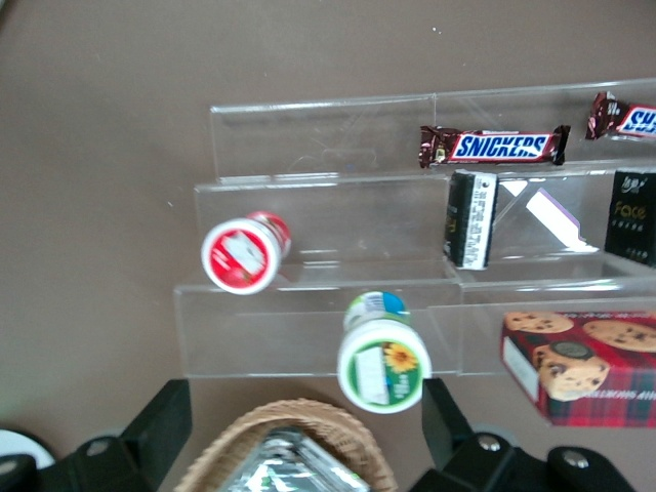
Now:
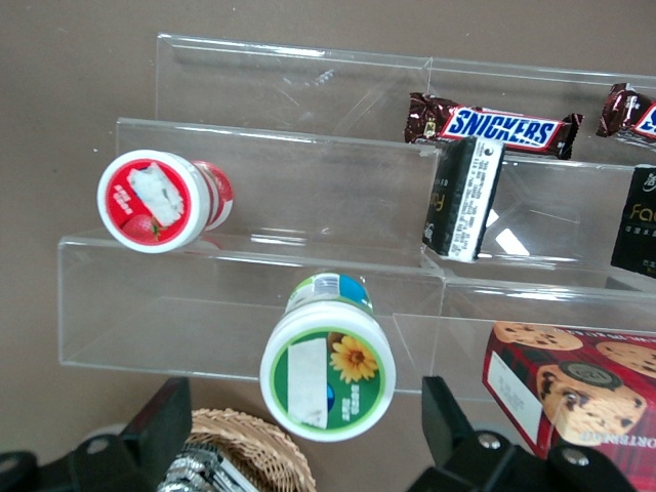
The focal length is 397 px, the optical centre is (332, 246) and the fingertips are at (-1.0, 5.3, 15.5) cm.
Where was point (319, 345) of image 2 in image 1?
[376, 351]
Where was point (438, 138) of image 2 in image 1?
[448, 162]
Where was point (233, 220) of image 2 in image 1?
[293, 253]
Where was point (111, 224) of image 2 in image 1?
[215, 278]
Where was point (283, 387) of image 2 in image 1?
[355, 381]
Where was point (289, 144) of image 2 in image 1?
[328, 188]
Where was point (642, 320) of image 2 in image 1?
[625, 299]
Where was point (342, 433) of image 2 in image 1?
[398, 406]
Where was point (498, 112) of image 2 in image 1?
[496, 133]
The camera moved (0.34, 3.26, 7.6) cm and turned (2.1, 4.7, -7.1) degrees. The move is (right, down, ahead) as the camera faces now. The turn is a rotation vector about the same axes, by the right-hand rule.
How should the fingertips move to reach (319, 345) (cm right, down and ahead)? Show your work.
Same point in image 1: (376, 351)
Lens distortion: small
Without the rotation = (376, 351) rotated by (-2.1, -4.7, 7.1) degrees = (329, 369)
Shift in y = 369 - 345 = 24 px
Pixels from centre = 369 - 246 = 123 px
Depth = (focal length · move down - pixels from centre · move ahead) / shift = (397 · 3.26 - 123 · 7.6) / 24 = (1294.22 - 934.8) / 24 = 359.42 / 24 = 15.0 cm
Right of the camera = (x - centre x) · depth / focal length = (319 - 332) · 15.0 / 397 = -0.5 cm
Down from the camera = (y - centre y) · depth / focal length = (345 - 246) · 15.0 / 397 = 3.7 cm
From the fingertips = (right, down, depth) - fingertips = (-0.5, 3.7, 15.0) - (-1.0, 5.3, 15.5) = (0.5, -1.6, -0.5) cm
Between the fingers? maybe
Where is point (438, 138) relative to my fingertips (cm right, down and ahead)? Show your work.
Same point in image 1: (448, 162)
Lens distortion: small
Without the rotation = (448, 162) rotated by (-2.1, -4.7, 7.1) degrees = (421, 191)
Shift in y = 191 - 138 = 53 px
Pixels from centre = 191 - 246 = -55 px
Depth = (focal length · move down - pixels from centre · move ahead) / shift = (397 · 3.26 - (-55) · 7.6) / 53 = (1294.22 - (-418)) / 53 = 1712.22 / 53 = 32.3 cm
Right of the camera = (x - centre x) · depth / focal length = (438 - 332) · 32.3 / 397 = 8.6 cm
Down from the camera = (y - centre y) · depth / focal length = (138 - 246) · 32.3 / 397 = -8.8 cm
From the fingertips = (right, down, depth) - fingertips = (8.6, -8.8, 32.3) - (-1.0, 5.3, 15.5) = (9.6, -14.1, 16.8) cm
Between the fingers? no
